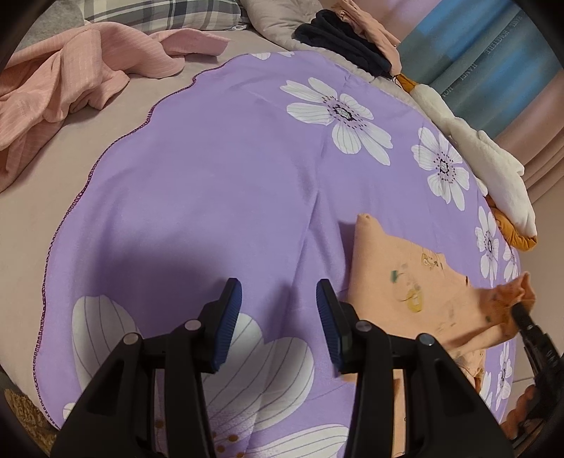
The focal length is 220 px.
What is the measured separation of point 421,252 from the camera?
24.8cm

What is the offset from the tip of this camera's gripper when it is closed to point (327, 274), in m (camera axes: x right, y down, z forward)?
(0.036, 0.001, 0.038)

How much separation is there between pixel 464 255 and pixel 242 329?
1.531ft

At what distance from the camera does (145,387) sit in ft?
0.146

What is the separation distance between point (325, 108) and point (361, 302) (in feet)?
0.997

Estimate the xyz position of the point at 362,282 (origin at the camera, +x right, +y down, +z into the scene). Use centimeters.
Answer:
(6.4, 4.2, 16.0)

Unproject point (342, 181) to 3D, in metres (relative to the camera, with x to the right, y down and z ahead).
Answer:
(0.068, -0.054, 0.235)

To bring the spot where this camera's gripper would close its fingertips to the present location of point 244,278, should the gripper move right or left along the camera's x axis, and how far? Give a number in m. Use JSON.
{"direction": "left", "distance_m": 0.025}

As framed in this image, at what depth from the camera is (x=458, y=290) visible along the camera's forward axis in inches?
10.09

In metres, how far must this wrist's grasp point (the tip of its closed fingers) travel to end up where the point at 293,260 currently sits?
0.035

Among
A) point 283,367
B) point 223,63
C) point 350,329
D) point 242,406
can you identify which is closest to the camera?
point 350,329

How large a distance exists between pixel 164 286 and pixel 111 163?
0.111 metres

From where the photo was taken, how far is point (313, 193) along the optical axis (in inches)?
8.01

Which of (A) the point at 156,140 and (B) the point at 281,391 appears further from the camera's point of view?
(A) the point at 156,140

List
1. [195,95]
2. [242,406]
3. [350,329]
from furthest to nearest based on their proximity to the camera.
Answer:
[195,95]
[242,406]
[350,329]

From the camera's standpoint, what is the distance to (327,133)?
27.5 centimetres

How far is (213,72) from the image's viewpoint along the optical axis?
0.243 m

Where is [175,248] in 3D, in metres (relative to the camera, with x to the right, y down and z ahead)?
(-0.070, 0.012, 0.128)

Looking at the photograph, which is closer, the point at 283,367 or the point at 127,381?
the point at 127,381

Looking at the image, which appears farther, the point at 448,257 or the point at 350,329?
the point at 448,257

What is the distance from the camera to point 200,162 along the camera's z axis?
0.166 metres

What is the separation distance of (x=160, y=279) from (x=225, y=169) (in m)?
0.104

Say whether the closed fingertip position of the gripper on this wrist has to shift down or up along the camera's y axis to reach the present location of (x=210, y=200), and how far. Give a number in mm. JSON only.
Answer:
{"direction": "up", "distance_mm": 57}

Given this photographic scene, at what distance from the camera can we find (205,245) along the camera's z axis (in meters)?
0.139

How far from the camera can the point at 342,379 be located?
13.0 centimetres

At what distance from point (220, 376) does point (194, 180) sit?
0.460ft

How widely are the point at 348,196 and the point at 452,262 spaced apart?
0.259 meters
